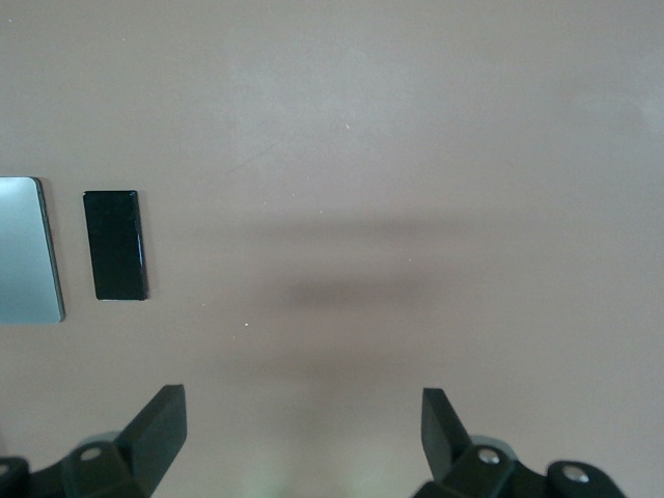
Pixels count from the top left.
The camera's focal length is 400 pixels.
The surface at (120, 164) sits 54 cm from the camera.
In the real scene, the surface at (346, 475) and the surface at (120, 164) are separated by 59 cm, point to point.
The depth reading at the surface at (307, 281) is 58 cm.
